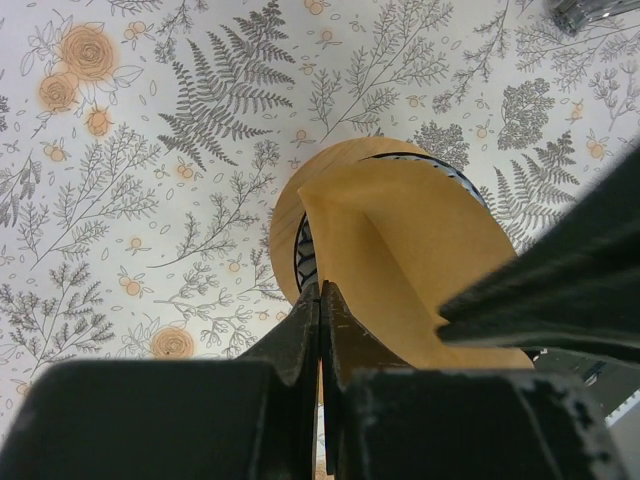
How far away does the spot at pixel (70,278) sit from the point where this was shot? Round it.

about 14 inches

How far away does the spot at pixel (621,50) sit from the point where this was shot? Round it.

about 15 inches

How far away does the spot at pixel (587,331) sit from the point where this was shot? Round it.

about 3 inches

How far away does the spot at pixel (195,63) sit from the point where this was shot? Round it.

about 13 inches

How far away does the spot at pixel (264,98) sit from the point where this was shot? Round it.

about 14 inches

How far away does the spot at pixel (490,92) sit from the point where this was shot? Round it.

about 14 inches

